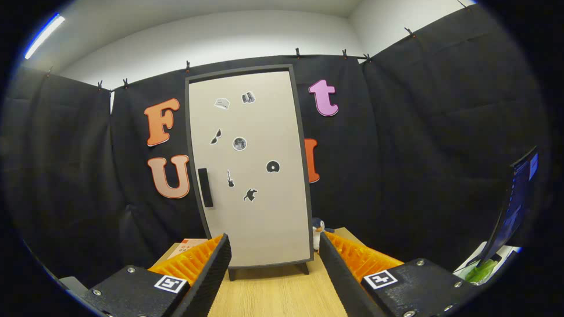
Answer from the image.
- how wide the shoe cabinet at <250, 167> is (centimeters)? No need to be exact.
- Roughly 35 cm.
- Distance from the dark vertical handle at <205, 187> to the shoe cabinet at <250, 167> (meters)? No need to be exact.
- Roughly 0.16 m.
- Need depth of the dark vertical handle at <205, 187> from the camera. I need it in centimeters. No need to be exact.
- Roughly 57 cm.
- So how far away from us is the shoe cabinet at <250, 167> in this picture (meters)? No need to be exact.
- Roughly 0.59 m.
